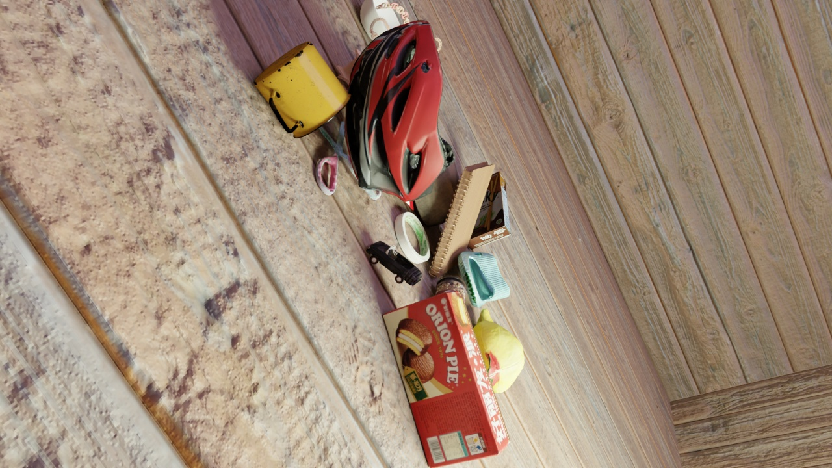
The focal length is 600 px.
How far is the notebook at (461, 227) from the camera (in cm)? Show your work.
Edges: (481, 163), (440, 276)
Physical span ~ 22.8 cm
Span in the image = sqrt((481 - 440)**2 + (276 - 163)**2) = 120 px
Distance = focal length * physical span / span in the image = 600 * 22.8 / 120 = 114.0 cm
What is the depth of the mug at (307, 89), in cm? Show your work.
Edges: (278, 58), (325, 123)
Physical span ~ 11.0 cm
Span in the image = sqrt((325 - 278)**2 + (123 - 58)**2) = 80 px
Distance = focal length * physical span / span in the image = 600 * 11.0 / 80 = 82.5 cm
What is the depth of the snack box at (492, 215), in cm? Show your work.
Edges: (499, 171), (472, 249)
Physical span ~ 19.0 cm
Span in the image = sqrt((499 - 472)**2 + (249 - 171)**2) = 83 px
Distance = focal length * physical span / span in the image = 600 * 19.0 / 83 = 137.3 cm
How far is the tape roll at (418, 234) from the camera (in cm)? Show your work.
Edges: (406, 211), (417, 264)
Physical span ~ 9.7 cm
Span in the image = sqrt((417 - 406)**2 + (264 - 211)**2) = 54 px
Distance = focal length * physical span / span in the image = 600 * 9.7 / 54 = 107.8 cm
